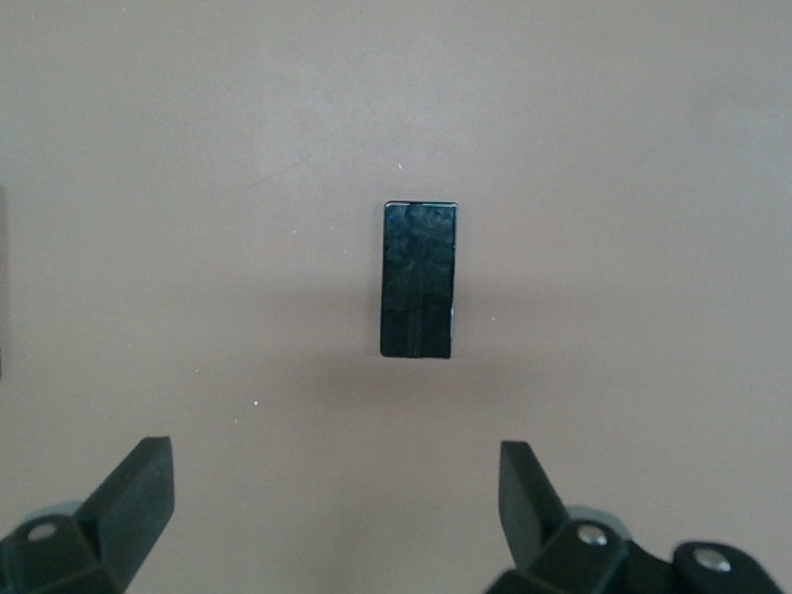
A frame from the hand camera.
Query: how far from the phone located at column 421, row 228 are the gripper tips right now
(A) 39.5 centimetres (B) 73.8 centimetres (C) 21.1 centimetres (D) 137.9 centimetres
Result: A
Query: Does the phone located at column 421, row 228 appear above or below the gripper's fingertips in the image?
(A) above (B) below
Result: A
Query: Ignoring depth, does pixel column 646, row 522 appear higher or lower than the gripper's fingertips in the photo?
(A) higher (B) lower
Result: B
